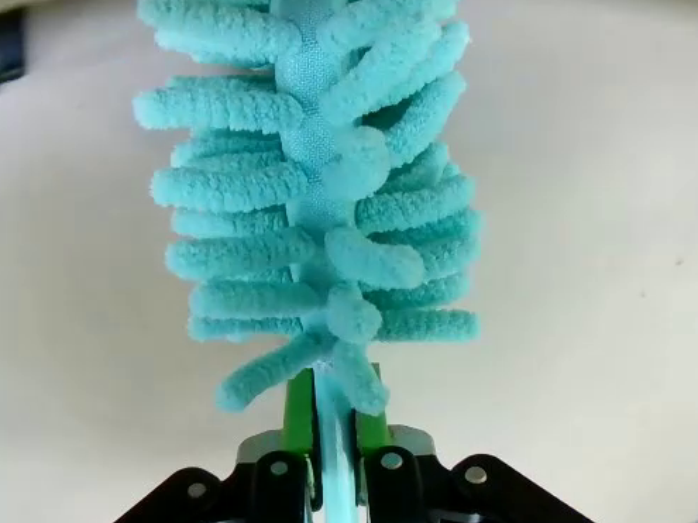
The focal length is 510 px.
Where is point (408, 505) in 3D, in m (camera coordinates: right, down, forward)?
(0.011, 0.046, 0.089)

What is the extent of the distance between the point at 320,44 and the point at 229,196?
37mm

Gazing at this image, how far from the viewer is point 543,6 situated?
16.0 centimetres

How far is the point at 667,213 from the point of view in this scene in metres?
0.204

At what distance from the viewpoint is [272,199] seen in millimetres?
108

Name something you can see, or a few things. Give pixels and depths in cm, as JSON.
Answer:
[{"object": "duster", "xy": [313, 210], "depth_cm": 11.1}]

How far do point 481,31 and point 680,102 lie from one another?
9.9cm

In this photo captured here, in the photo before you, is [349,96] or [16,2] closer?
[349,96]

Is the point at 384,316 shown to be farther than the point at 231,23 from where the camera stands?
Yes

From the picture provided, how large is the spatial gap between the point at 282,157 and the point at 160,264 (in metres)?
0.096

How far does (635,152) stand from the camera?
0.620ft

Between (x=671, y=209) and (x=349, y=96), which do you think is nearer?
(x=349, y=96)

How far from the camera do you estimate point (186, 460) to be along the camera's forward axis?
0.747 feet

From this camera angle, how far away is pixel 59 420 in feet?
0.683

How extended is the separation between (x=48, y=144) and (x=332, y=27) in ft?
0.394

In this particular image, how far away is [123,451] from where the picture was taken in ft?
0.726

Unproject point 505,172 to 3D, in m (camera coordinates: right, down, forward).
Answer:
(0.059, -0.034, 0.186)

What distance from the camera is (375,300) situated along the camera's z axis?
0.399 ft
